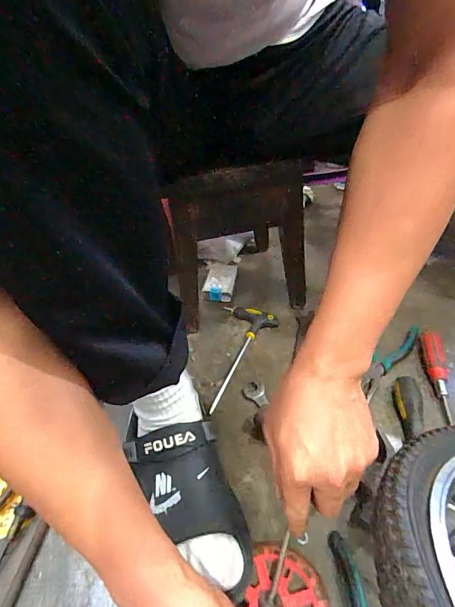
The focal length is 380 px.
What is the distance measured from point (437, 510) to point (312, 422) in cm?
11.8

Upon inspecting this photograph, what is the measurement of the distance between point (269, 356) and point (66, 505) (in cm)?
39.6

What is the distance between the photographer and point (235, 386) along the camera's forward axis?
559mm

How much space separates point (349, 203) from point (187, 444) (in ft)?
0.919

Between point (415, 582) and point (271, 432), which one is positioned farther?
point (271, 432)

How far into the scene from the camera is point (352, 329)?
30.6 centimetres

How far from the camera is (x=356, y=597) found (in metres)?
0.353

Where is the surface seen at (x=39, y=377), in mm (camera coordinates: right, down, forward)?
(-126, 50, 256)

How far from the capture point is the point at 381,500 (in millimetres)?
299

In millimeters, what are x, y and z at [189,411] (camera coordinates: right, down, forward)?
(-42, 118, 415)

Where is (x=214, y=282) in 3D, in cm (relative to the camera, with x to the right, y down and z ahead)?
(-2.4, -3.9, 71.6)

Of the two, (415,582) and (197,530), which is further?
(197,530)

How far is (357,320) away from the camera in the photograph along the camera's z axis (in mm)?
304

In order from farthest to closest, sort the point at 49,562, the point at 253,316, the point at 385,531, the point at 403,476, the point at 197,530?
the point at 253,316
the point at 49,562
the point at 197,530
the point at 403,476
the point at 385,531

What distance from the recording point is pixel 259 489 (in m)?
0.450

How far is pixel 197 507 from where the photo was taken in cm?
37.1

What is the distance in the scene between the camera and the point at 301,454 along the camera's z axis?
11.81 inches

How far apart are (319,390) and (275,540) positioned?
0.206 meters

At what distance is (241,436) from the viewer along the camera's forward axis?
19.63 inches

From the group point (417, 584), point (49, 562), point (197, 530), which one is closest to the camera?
point (417, 584)

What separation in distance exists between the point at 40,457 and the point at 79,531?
0.059 metres

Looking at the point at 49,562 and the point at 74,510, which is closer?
the point at 74,510

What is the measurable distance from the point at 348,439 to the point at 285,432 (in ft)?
0.162
